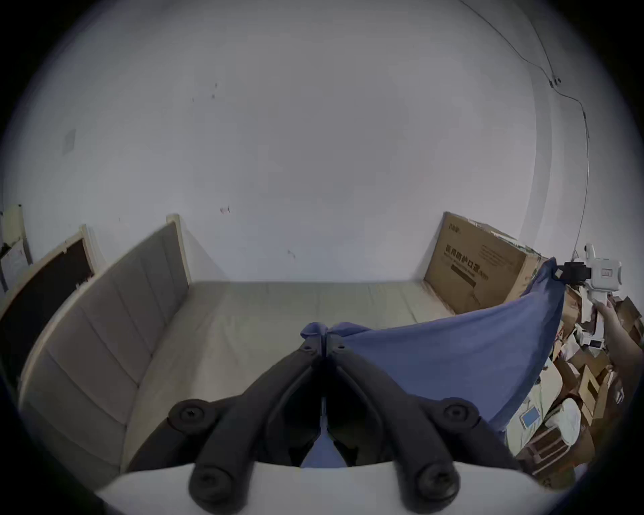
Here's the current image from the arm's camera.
Q: Of the surface at (278, 112) and the surface at (280, 288), which one is farther from the camera?
A: Looks like the surface at (280, 288).
Q: Distance from the surface at (322, 217) to the surface at (278, 112)? Report lengths in cm. A rough figure will do.
A: My estimate is 54 cm.
Q: The surface at (291, 284) closer than the surface at (235, 311)?
A: No
Q: What's the range from the camera to the surface at (322, 217)? Report lengths in cm. A rough figure will do.
A: Close to 92 cm.
Q: depth from camera for the surface at (208, 222)
Report lengths in cm. A rough figure will do.
A: It's 82 cm away.
